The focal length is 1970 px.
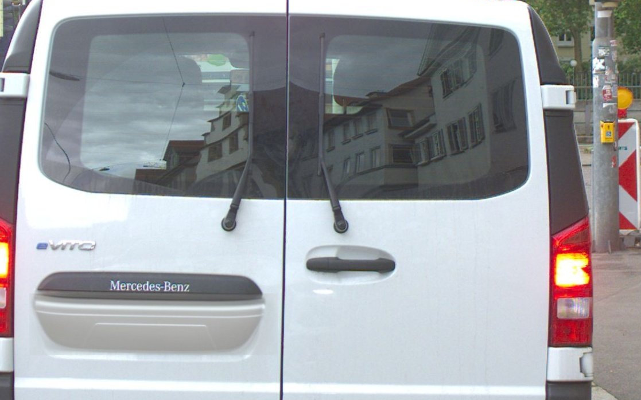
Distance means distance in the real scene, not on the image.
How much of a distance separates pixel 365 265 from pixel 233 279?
0.37m

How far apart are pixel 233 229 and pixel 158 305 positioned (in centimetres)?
29

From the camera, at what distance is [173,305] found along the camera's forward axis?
5431mm

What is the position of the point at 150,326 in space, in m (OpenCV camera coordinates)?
(-0.48, 0.35, 5.50)

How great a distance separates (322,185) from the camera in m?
5.42

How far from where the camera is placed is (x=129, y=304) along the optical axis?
17.7ft

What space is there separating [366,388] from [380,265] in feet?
1.12

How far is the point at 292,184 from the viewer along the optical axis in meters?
5.40

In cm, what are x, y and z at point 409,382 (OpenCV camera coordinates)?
(25, 50, 548)

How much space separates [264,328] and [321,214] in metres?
0.36

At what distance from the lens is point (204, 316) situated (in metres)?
5.47

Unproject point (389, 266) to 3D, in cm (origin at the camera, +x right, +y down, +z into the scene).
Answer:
(19, 18, 548)

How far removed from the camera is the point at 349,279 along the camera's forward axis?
5412 millimetres

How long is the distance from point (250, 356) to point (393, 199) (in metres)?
0.59

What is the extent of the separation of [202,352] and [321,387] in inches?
13.5

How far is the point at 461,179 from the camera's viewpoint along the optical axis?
549 centimetres

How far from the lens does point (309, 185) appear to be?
17.9ft

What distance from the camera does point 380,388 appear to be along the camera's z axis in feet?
17.9
